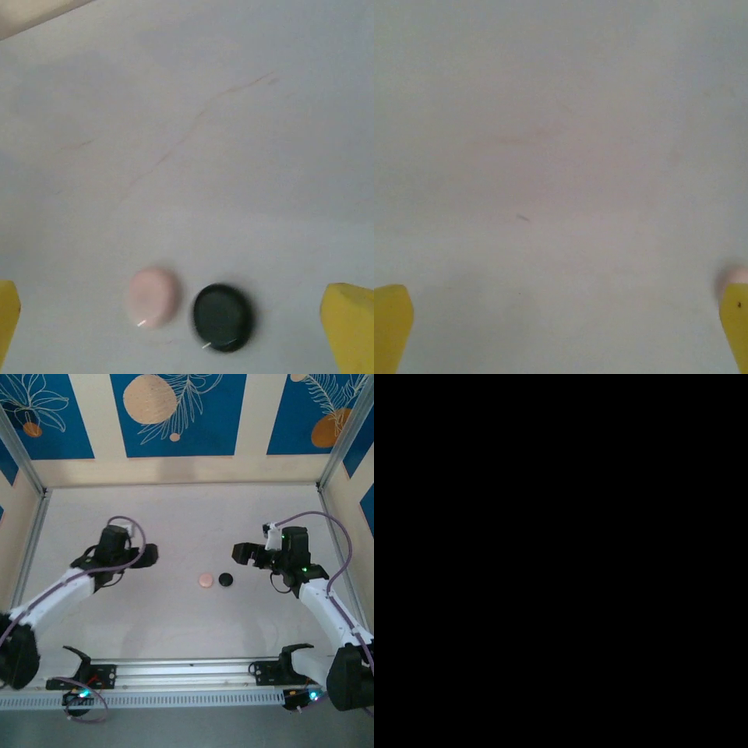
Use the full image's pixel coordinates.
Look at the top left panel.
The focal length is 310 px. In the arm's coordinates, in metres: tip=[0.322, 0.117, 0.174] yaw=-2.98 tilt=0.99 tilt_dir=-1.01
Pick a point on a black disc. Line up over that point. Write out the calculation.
Black disc: pixel (223, 316)
Where the gripper would land: (283, 311)
Offset right in the image ≈ -0.040 m
Offset up in the image ≈ -0.004 m
Image right, in the arm's axes = (cos(yaw), sin(yaw)) = (cos(-2.98), sin(-2.98)) = (-0.987, -0.161)
Image up, in the arm's axes = (-sin(yaw), cos(yaw)) = (0.161, -0.987)
Move = offset right × image right + offset up × image up = -0.040 × (-0.987, -0.161) + (-0.004) × (0.161, -0.987) = (0.039, 0.010) m
New position = tip + move = (0.322, 0.117) + (0.039, 0.010) = (0.361, 0.127) m
Length of the move = √(0.039² + 0.010²) = 0.040 m
Lined up already (within 0.02 m)? 0.040 ≥ 0.02, so no
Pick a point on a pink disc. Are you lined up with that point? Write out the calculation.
Pink disc: pixel (151, 297)
Where the gripper would land: (283, 311)
Offset right in the image ≈ -0.111 m
Offset up in the image ≈ 0.013 m
Image right, in the arm's axes = (cos(yaw), sin(yaw)) = (cos(-2.98), sin(-2.98)) = (-0.987, -0.161)
Image up, in the arm's axes = (-sin(yaw), cos(yaw)) = (0.161, -0.987)
Move = offset right × image right + offset up × image up = -0.111 × (-0.987, -0.161) + 0.013 × (0.161, -0.987) = (0.112, 0.005) m
New position = tip + move = (0.322, 0.117) + (0.112, 0.005) = (0.434, 0.122) m
Length of the move = √(0.112² + 0.005²) = 0.112 m
Lined up (within 0.02 m)? 0.112 ≥ 0.02, so no
